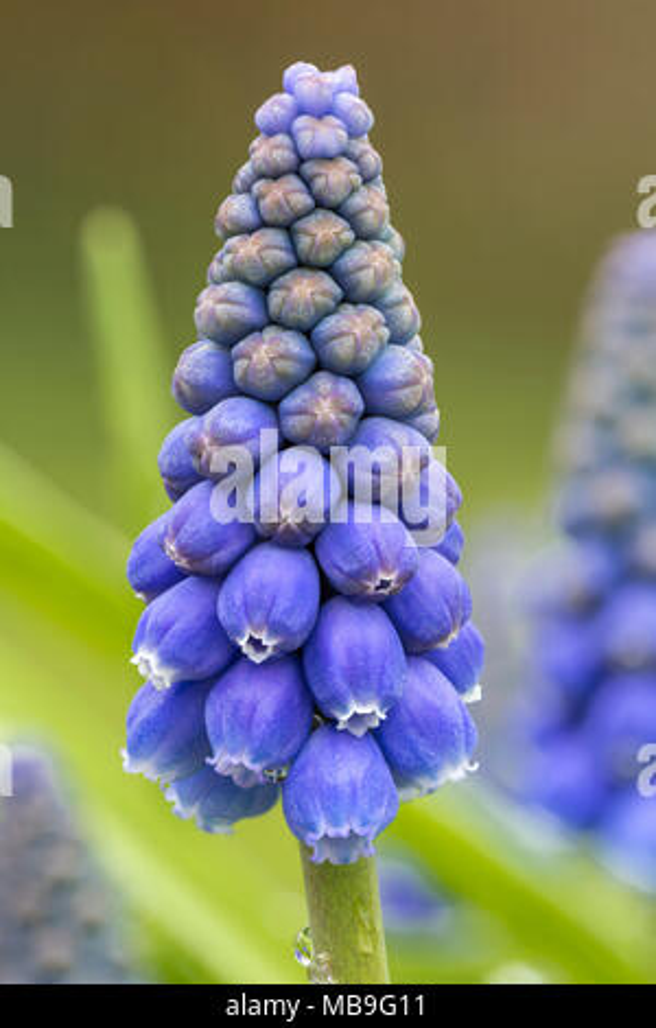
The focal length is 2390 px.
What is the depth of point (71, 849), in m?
0.124
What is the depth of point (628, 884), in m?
0.155
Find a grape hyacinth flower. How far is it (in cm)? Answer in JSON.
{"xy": [302, 517], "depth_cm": 9.8}
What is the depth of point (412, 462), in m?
0.098
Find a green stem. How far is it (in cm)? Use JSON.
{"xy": [346, 921], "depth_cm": 9.7}
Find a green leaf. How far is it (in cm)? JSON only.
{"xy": [125, 361], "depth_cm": 17.0}
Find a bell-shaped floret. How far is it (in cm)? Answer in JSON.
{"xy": [427, 733], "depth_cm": 10.1}
